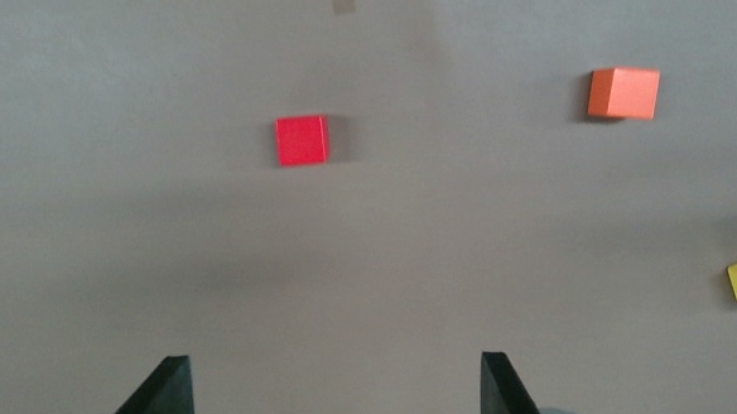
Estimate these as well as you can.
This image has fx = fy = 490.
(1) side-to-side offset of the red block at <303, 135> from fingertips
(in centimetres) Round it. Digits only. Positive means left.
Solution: 6
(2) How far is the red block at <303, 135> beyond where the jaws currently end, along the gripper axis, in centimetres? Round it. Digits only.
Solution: 35
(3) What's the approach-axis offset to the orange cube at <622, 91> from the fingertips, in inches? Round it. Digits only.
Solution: 13
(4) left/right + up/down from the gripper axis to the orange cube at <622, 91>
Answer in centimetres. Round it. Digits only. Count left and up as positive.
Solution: (-27, 12)
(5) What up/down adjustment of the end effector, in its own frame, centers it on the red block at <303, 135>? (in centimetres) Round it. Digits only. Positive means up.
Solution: 8
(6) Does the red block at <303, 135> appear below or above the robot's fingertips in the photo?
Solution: above
